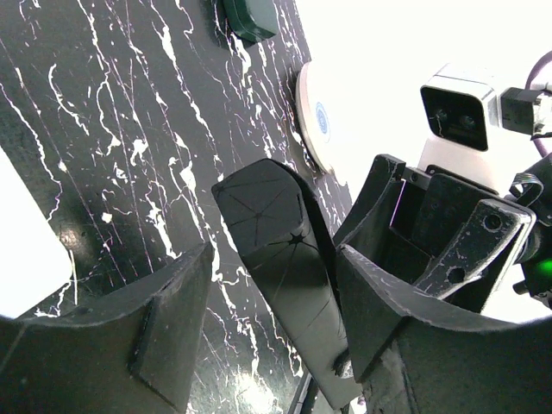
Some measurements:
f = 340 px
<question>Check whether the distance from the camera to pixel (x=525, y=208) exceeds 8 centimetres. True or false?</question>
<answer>True.</answer>
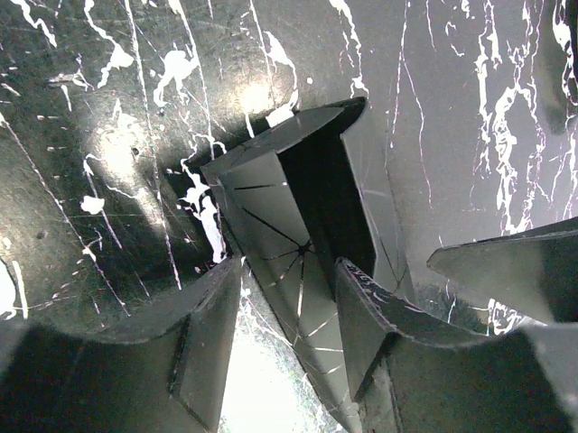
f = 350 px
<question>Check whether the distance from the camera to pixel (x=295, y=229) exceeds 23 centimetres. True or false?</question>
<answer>False.</answer>
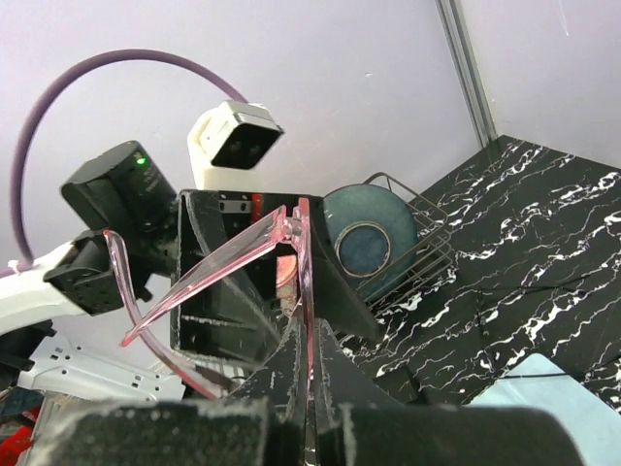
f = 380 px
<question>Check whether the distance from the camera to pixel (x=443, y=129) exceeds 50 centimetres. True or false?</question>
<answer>True.</answer>
